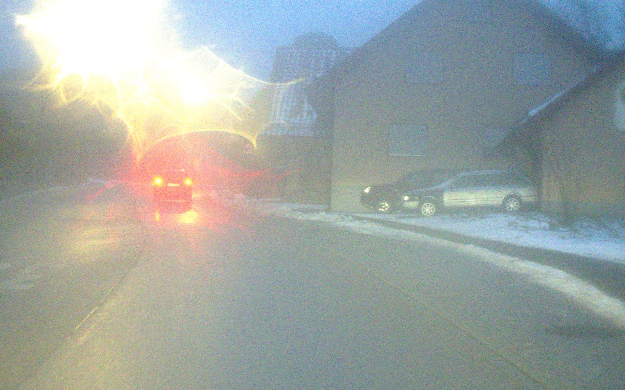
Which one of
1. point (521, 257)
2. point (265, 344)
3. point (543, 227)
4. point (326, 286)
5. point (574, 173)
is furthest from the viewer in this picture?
point (574, 173)

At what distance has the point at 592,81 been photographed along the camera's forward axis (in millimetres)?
34068

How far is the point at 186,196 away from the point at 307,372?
1567 inches

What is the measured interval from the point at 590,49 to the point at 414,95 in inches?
259

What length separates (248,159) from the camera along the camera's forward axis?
54.0 m

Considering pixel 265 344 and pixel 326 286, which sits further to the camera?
pixel 326 286

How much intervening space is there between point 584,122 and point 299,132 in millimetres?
16261

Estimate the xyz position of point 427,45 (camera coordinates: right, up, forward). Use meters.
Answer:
(4.37, 5.39, 41.50)

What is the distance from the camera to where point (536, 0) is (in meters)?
40.7

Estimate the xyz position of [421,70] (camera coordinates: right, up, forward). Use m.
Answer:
(4.14, 4.46, 41.56)

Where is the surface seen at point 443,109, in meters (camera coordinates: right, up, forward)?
(4.93, 3.02, 41.37)

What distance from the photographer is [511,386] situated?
8356mm

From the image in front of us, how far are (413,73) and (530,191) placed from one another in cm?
806

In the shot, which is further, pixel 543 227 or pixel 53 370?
pixel 543 227

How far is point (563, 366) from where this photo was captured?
29.7 feet

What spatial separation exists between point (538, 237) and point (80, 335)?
1646 cm

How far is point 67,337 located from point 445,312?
4373 millimetres

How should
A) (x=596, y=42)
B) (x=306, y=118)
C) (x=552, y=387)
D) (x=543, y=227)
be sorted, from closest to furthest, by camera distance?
(x=552, y=387)
(x=543, y=227)
(x=596, y=42)
(x=306, y=118)

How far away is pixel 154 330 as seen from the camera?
1087 cm

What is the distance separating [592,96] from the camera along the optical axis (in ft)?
115

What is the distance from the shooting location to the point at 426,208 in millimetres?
35918

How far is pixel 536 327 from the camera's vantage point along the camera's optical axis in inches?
460

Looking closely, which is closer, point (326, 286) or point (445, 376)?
point (445, 376)
